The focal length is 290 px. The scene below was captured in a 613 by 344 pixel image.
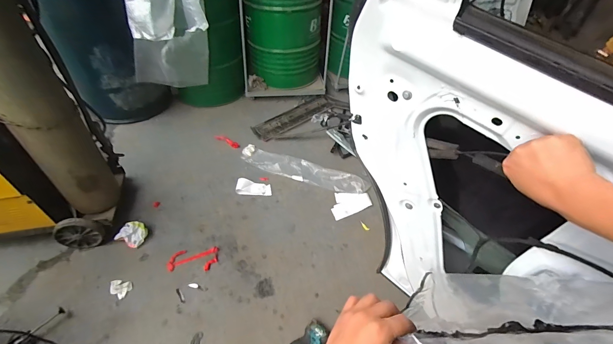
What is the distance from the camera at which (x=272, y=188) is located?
1.720 m

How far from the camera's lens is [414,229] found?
68.8 centimetres

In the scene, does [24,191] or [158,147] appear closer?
[24,191]

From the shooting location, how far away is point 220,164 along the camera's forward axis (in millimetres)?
1810

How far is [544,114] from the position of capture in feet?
1.238

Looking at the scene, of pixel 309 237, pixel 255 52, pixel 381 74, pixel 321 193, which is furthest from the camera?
pixel 255 52

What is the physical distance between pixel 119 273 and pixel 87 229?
9.90 inches

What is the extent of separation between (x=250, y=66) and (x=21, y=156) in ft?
4.843

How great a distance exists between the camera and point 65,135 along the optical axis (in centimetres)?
113.3

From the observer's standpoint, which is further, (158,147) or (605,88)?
(158,147)

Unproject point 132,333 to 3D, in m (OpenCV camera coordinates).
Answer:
(-0.696, 0.649, 1.167)

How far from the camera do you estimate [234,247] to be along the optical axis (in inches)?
56.69

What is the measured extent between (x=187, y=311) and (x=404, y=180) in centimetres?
109.5

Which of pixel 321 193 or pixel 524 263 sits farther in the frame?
pixel 321 193

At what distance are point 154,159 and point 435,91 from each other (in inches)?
72.63

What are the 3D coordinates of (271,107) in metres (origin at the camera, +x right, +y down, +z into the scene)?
(-0.269, -0.502, 2.274)

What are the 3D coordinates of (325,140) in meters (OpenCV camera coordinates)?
(0.129, -0.216, 1.997)

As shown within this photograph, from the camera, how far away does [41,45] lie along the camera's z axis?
1064 millimetres

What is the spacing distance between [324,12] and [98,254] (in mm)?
2043

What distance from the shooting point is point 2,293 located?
1287mm

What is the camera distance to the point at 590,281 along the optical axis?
0.473 m

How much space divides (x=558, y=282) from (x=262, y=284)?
1104 millimetres

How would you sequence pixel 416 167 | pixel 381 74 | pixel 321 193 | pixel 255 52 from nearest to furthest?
pixel 381 74
pixel 416 167
pixel 321 193
pixel 255 52
